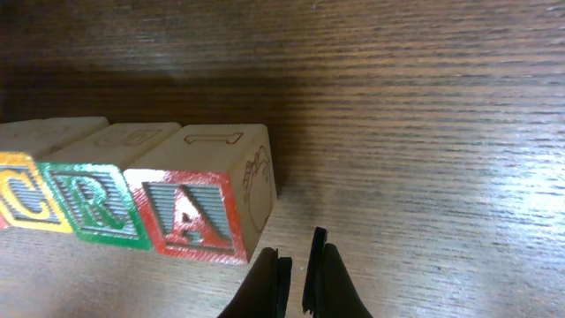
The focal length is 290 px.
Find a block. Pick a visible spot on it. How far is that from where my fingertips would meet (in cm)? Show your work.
Where the fingertips would meet: pixel (279, 263), depth ≈ 9.5 cm
Block: pixel (200, 180), depth ≈ 6.7 cm
Forward = object depth − fingertip depth = 6.7 − 9.5 = -2.8 cm
Right of the fingertips ≈ -1.8 cm
Down from the fingertips ≈ -3.0 cm
Straight-line distance = √(forward² + right² + down²) = √((-2.8)² + (-1.8)² + (-3.0)²) = 4.5 cm
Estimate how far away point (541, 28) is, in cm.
6.3
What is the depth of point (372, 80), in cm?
7.7
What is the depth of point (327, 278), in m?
0.068
